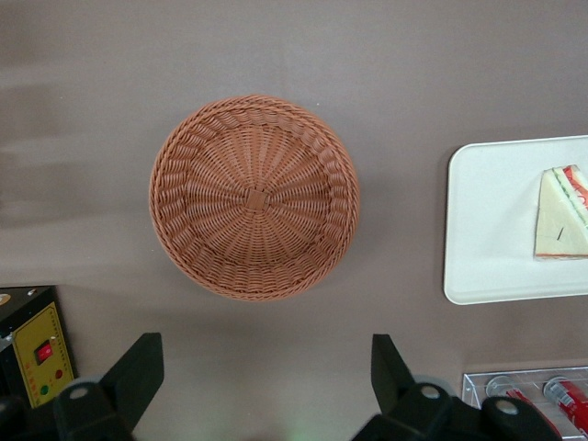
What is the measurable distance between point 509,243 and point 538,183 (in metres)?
0.104

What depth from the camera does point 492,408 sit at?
3.75 inches

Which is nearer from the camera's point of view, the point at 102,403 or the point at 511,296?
the point at 102,403

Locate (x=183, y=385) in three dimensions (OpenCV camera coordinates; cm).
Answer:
(-20.5, 29.0, 64.3)

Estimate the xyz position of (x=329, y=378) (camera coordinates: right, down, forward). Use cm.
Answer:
(6.0, 27.9, 64.4)

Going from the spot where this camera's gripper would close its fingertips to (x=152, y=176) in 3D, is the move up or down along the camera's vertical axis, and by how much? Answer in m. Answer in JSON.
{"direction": "up", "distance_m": 0.118}

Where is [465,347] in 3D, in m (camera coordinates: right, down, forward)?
(0.301, 0.218, 0.631)

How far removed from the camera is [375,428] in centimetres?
8.3

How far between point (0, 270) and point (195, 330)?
0.327 meters

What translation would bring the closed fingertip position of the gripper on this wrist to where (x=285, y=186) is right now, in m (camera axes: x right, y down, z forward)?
(-0.005, -0.111, 0.368)

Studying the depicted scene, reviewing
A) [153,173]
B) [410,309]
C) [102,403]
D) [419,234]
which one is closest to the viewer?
[102,403]

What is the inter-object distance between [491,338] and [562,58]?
1.495 feet

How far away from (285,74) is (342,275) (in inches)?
12.61

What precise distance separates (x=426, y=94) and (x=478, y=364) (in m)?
0.481

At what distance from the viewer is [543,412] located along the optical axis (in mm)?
626

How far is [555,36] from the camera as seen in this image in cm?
49.4

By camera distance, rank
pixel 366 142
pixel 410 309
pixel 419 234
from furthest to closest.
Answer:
pixel 410 309 → pixel 419 234 → pixel 366 142

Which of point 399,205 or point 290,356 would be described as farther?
point 290,356

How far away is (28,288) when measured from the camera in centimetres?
56.9

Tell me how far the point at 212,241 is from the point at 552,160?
21.09 inches

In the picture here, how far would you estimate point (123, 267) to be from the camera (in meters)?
0.579

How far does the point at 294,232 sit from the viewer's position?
1.807ft

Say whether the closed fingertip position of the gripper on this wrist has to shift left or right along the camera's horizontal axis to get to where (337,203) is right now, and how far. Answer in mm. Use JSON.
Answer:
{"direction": "right", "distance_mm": 72}

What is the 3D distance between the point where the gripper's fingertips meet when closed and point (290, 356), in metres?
0.501

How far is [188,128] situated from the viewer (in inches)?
18.38

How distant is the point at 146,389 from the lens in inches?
5.25

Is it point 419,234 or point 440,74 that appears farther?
point 419,234
